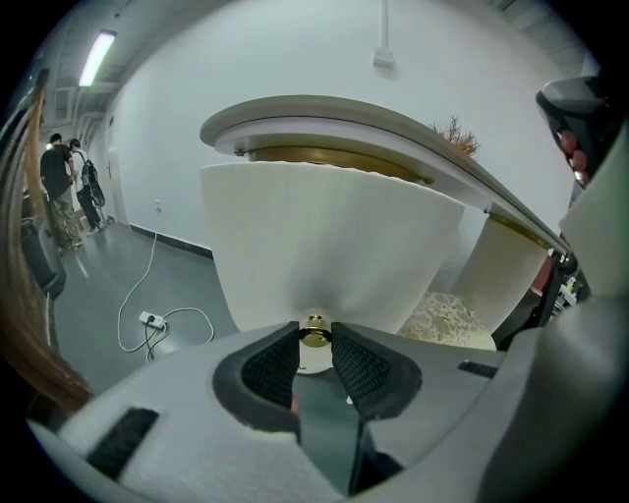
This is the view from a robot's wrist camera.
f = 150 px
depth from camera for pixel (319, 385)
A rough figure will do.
465 millimetres.
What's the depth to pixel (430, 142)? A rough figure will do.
99 millimetres.
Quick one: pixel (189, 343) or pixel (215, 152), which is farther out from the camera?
Pixel (215, 152).
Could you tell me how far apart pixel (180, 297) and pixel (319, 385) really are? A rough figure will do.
952 millimetres.
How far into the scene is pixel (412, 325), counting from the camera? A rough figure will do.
294 millimetres.
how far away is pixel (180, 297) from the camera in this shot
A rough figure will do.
733 millimetres.
